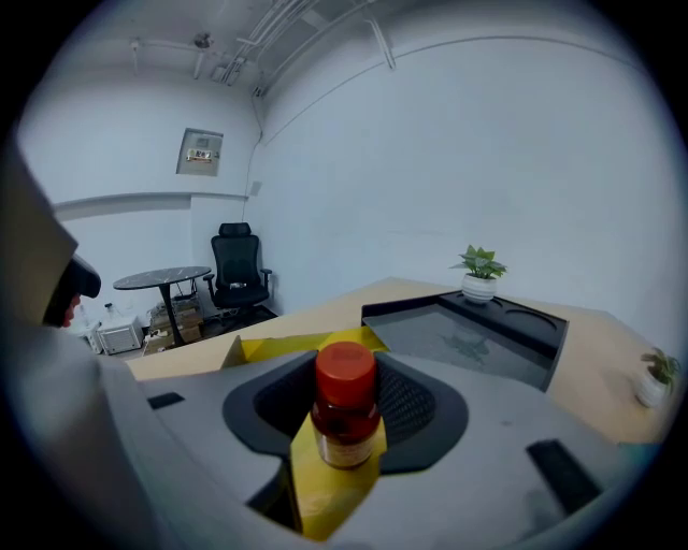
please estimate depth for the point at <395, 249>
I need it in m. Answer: 0.779
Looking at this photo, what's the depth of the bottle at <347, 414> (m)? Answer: 0.077
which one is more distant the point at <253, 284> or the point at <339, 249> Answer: point at <253, 284>
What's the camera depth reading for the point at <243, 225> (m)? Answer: 1.660
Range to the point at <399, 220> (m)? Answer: 0.743
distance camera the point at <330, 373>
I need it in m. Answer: 0.077
